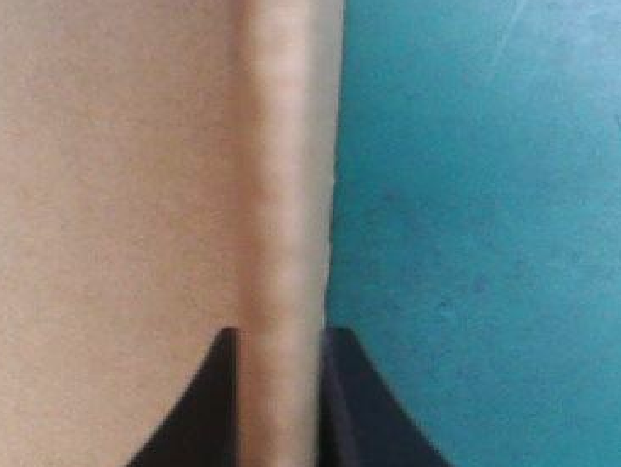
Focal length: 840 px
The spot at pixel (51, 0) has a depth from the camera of 6.0 inches.
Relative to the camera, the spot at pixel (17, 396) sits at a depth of 7.3 inches.
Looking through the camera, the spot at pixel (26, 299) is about 6.9 inches away.
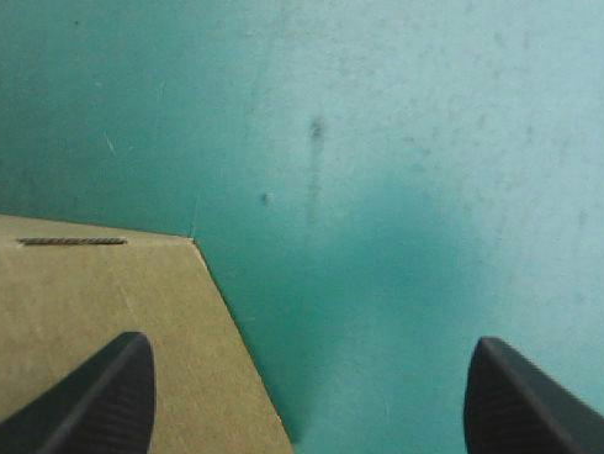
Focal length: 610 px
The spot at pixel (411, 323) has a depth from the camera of 10.2 inches.
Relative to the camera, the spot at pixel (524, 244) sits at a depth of 9.8 inches.
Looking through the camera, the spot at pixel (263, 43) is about 10.3 inches away.
